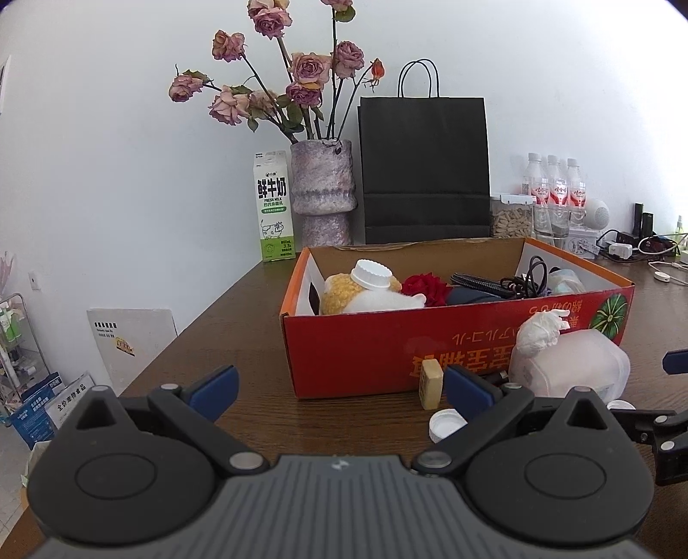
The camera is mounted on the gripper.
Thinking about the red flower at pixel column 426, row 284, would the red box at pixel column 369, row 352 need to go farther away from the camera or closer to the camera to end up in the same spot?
Farther

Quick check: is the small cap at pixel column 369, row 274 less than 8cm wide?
Yep

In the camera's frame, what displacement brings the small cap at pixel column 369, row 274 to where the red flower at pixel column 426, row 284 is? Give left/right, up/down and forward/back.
Right by 6.1cm, down by 0.9cm and forward by 1.7cm

